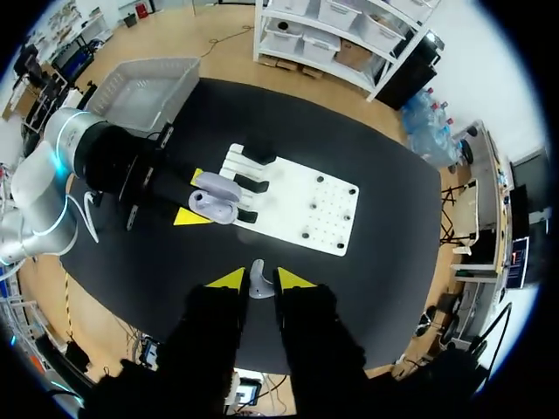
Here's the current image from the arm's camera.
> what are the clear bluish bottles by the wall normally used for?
holding drinking water
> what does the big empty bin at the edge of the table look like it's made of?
it looks like it's made of plastic.
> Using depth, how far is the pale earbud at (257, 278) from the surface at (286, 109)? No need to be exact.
approx. 16 inches
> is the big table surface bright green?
no, it's black
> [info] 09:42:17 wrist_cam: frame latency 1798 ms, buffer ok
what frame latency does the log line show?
1798 ms
